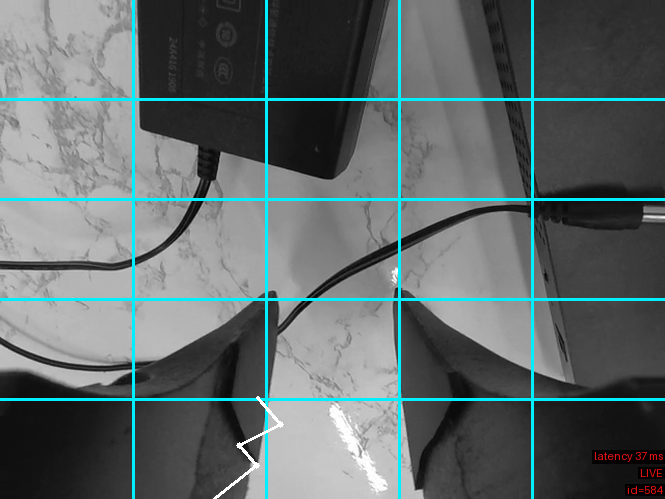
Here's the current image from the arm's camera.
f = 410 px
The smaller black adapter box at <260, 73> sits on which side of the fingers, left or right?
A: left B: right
A: left
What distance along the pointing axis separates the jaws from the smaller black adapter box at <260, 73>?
0.6 inches
